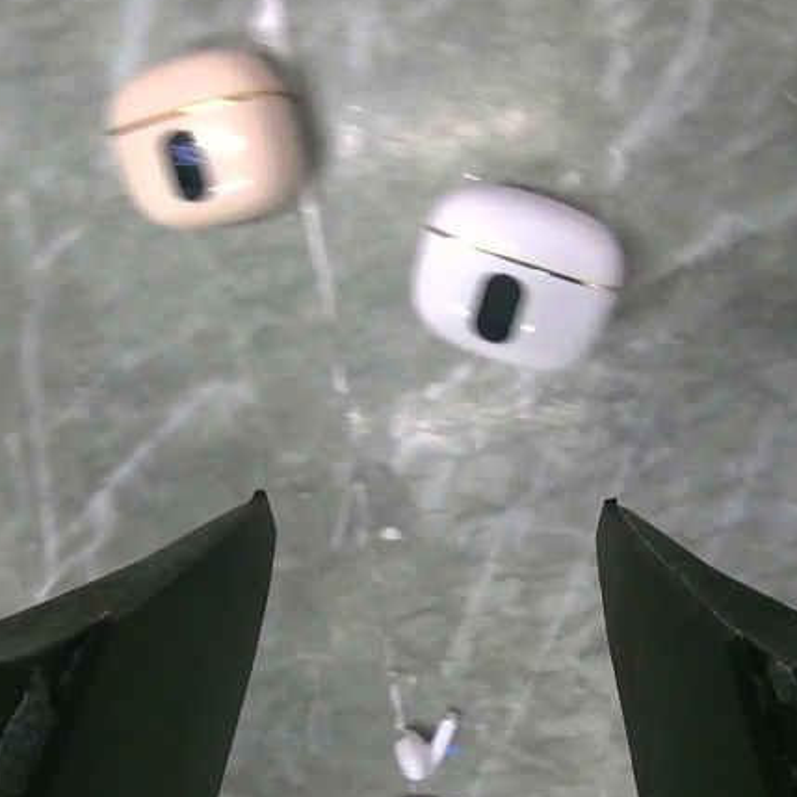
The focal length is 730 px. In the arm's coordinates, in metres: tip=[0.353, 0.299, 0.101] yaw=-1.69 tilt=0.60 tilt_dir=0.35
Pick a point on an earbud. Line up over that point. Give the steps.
Earbud: pixel (418, 757)
Spot straight below the gripper: (525, 400)
Error right in the picture ≈ -0.035 m
Error up in the picture ≈ -0.141 m
Picture right, in the arm's axes = (cos(yaw), sin(yaw)) = (cos(-1.69), sin(-1.69)) = (-0.119, -0.993)
Picture up, in the arm's axes = (-sin(yaw), cos(yaw)) = (0.993, -0.119)
Move = error right × picture right + error up × picture up = -0.035 × (-0.119, -0.993) + (-0.141) × (0.993, -0.119) = (-0.136, 0.052) m
Goal = tip + move = (0.353, 0.299) + (-0.136, 0.052) = (0.217, 0.351) m
Length of the move = √((-0.136)² + 0.052²) = 0.146 m
Lined up before the move (within 0.02 m)? 0.146 ≥ 0.02, so no
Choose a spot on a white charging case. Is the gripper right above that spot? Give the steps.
White charging case: pixel (517, 275)
Spot straight below the gripper: (525, 400)
Error right in the picture ≈ 0.002 m
Error up in the picture ≈ 0.042 m
Picture right, in the arm's axes = (cos(yaw), sin(yaw)) = (cos(-1.69), sin(-1.69)) = (-0.119, -0.993)
Picture up, in the arm's axes = (-sin(yaw), cos(yaw)) = (0.993, -0.119)
Move = error right × picture right + error up × picture up = 0.002 × (-0.119, -0.993) + 0.042 × (0.993, -0.119) = (0.041, -0.007) m
Goal = tip + move = (0.353, 0.299) + (0.041, -0.007) = (0.394, 0.292) m
Length of the move = √(0.041² + (-0.007)²) = 0.042 m
Lined up (within 0.02 m)? 0.042 ≥ 0.02, so no
